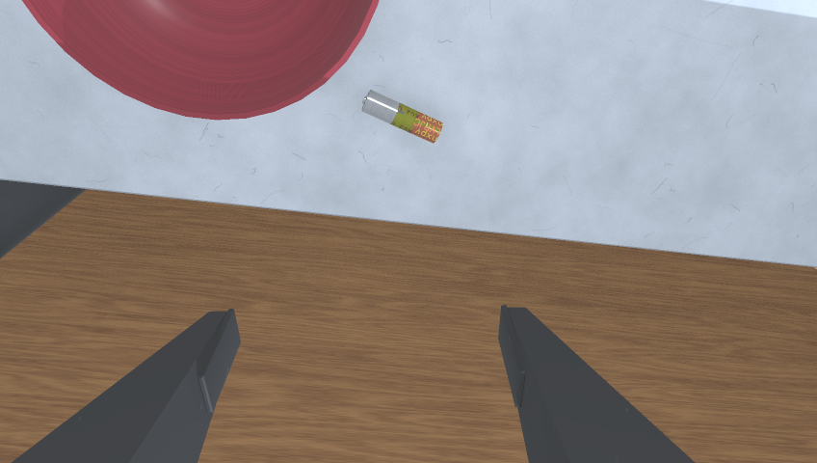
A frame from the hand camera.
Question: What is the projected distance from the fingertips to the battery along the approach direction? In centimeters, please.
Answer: 19.7cm

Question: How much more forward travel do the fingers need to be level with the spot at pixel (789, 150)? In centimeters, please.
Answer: 21.5cm

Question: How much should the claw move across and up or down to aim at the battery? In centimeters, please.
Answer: 1.0cm right and 0.1cm up

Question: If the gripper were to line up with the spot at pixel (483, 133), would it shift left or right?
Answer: right

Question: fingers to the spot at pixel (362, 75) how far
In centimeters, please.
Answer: 21.2cm

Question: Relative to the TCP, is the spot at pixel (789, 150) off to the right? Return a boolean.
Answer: true

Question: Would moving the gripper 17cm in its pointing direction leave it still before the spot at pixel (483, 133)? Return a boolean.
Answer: true

